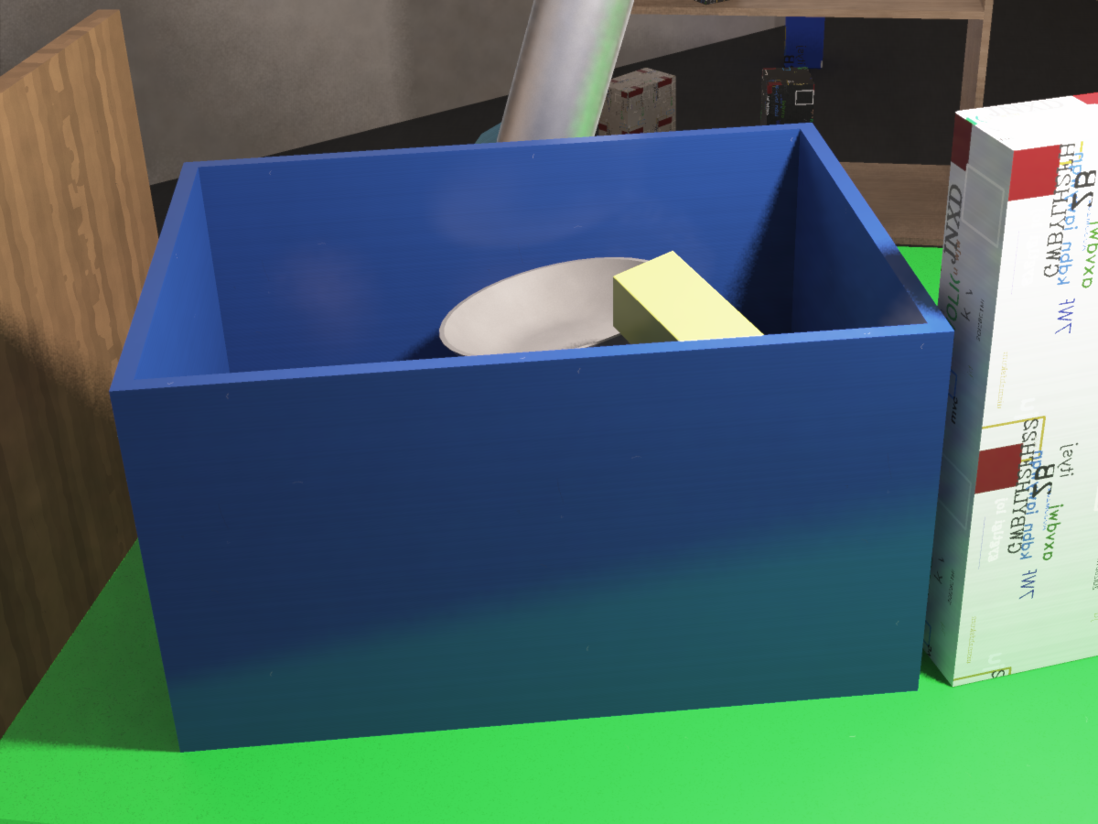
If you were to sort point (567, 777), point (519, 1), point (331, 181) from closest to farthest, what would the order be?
point (567, 777)
point (331, 181)
point (519, 1)

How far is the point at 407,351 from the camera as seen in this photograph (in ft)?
3.495

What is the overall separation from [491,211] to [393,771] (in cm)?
37.3

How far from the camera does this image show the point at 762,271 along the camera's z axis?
3.472 ft

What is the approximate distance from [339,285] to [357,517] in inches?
11.45

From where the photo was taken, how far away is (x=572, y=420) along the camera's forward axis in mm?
767

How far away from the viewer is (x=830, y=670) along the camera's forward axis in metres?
0.856

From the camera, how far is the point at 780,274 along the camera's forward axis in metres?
1.060

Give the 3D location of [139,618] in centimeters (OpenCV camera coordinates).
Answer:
(-24.5, 12.4, 95.2)

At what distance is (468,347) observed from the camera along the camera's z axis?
0.966 metres

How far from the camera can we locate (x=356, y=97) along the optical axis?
3473 millimetres

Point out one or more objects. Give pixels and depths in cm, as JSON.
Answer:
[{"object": "bowl", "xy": [540, 310], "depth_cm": 101.1}]

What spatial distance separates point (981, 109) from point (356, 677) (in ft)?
1.395

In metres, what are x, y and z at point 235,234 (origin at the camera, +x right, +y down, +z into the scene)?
(-0.200, -0.113, 1.014)

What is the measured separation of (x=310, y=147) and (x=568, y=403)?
2785 mm

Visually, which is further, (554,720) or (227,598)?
(554,720)

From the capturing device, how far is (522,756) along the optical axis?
32.85 inches

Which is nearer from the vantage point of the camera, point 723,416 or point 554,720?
point 723,416
